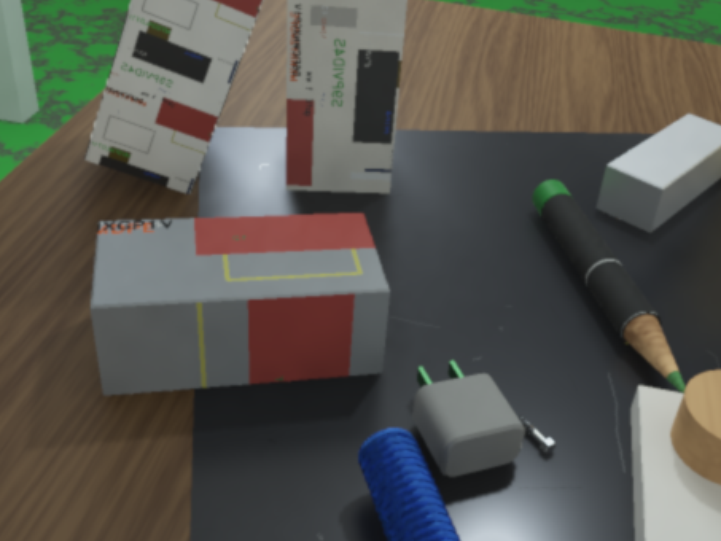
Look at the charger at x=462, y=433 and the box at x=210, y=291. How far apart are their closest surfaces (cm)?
~1.5 cm

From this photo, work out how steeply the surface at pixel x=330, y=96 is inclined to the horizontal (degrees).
~90°

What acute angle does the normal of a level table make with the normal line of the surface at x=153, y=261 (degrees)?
~0°

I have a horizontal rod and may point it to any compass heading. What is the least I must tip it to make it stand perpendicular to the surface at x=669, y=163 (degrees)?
~90°

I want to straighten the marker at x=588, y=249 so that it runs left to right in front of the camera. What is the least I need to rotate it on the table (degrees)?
~79°

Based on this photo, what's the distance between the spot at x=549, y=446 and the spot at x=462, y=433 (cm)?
~3.8 cm

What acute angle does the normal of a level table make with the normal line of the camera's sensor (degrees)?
~55°

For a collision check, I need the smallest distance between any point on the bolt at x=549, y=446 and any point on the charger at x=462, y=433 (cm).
~0.8 cm

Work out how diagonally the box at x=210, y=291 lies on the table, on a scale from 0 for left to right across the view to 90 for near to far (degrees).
~10°

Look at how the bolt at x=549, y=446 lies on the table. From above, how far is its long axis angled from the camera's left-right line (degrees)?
~58°

